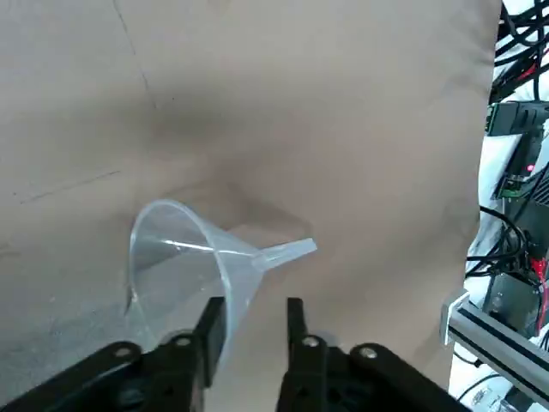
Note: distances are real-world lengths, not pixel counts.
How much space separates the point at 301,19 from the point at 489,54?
0.647 feet

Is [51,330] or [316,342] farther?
[51,330]

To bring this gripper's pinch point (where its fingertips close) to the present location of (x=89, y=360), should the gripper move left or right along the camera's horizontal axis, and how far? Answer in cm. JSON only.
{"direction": "left", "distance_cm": 4.9}

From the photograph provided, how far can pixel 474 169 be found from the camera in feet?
1.122

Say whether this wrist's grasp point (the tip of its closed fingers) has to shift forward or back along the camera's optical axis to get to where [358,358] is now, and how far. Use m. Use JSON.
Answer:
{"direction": "back", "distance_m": 0.054}

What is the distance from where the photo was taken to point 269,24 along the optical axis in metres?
0.182

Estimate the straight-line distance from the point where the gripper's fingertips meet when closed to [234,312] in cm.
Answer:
1.2

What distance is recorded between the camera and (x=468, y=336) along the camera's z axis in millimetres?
413

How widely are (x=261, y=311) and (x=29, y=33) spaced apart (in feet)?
0.707

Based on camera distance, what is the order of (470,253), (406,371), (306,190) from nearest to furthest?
(406,371)
(306,190)
(470,253)

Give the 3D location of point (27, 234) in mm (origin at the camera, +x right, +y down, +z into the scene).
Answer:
(-121, 12, 160)

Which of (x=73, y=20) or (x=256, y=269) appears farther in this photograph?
(x=256, y=269)

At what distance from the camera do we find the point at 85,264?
7.05 inches

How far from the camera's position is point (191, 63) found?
6.66 inches

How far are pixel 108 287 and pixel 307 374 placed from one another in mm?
147

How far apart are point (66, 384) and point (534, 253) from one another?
1.633 ft

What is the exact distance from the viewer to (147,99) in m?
0.165

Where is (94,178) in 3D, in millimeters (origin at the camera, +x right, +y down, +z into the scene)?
(-91, -16, 166)

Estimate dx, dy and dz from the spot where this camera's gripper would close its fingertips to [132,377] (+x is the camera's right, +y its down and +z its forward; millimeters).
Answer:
(-35, 0, -56)

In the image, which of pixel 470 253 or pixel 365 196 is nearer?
pixel 365 196

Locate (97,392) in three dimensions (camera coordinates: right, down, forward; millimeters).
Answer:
(-50, 50, 91)

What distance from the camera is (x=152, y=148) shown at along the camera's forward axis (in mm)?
175

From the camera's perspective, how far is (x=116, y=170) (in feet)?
0.557

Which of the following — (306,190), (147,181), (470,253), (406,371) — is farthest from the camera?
(470,253)

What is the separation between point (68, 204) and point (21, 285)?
0.048 m

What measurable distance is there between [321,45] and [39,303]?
21.6 cm

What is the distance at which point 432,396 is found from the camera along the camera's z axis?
0.084 meters
